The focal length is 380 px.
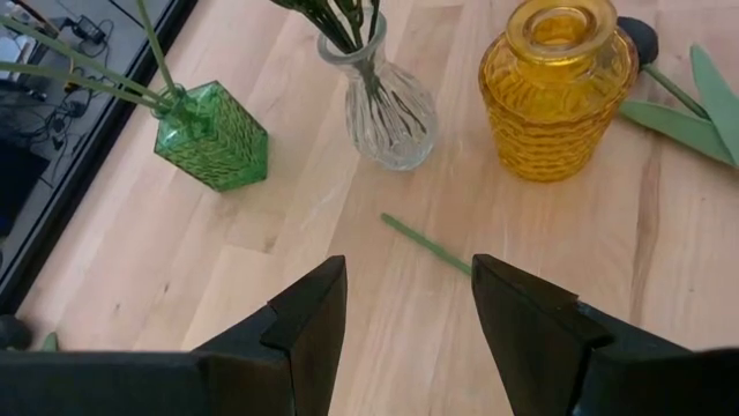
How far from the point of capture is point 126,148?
0.392 metres

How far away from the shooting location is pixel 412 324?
230 mm

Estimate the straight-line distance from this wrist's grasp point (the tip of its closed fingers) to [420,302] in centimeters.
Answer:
13.1

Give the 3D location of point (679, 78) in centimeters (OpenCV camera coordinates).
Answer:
(19.8, -8.6, 23.9)

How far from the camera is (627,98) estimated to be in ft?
0.800

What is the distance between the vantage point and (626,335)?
0.198 ft

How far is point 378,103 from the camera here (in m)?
0.227

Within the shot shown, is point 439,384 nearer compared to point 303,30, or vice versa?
point 439,384

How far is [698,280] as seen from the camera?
0.635 feet

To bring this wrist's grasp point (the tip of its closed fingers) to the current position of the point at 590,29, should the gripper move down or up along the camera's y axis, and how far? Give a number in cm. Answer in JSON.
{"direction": "up", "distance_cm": 10.0}

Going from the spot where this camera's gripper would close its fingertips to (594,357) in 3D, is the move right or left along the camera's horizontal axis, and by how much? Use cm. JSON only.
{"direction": "right", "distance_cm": 2.3}

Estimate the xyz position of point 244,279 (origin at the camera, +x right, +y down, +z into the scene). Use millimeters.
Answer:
(-96, 51, 281)

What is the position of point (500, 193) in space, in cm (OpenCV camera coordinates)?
(8.4, -1.2, 24.6)

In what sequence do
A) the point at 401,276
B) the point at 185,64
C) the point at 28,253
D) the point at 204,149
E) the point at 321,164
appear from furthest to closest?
the point at 185,64, the point at 28,253, the point at 321,164, the point at 204,149, the point at 401,276

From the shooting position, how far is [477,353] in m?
0.213

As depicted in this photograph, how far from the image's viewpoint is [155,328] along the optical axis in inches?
11.36

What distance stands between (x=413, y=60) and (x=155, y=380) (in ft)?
1.052

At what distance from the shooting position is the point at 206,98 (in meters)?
0.267

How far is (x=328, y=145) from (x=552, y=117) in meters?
0.178

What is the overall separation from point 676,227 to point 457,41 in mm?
207

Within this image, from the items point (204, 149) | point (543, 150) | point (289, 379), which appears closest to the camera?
point (289, 379)

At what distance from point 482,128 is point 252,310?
0.211m

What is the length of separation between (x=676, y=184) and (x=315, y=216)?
0.231m

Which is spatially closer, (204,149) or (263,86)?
(204,149)

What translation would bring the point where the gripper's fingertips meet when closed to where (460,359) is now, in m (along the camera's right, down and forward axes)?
(0.040, 0.066, 0.104)

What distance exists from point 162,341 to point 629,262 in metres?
0.320

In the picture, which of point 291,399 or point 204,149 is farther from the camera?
point 204,149
